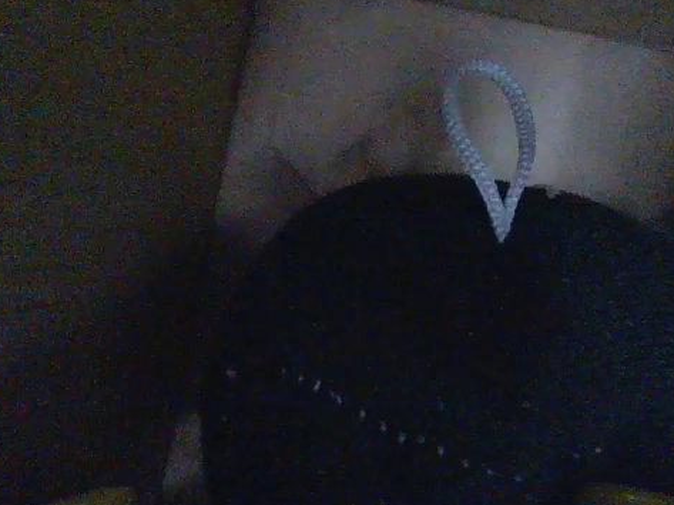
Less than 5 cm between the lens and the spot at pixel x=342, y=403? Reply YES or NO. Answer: NO.
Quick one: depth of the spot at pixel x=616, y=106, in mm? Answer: Close to 158 mm.
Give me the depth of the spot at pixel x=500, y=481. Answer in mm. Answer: The spot at pixel x=500, y=481 sits about 82 mm away.
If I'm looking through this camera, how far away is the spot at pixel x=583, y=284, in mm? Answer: It's roughly 94 mm from the lens.
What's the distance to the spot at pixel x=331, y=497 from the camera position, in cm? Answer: Estimated at 9.0 cm.
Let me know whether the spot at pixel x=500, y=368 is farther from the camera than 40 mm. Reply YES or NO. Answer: YES.
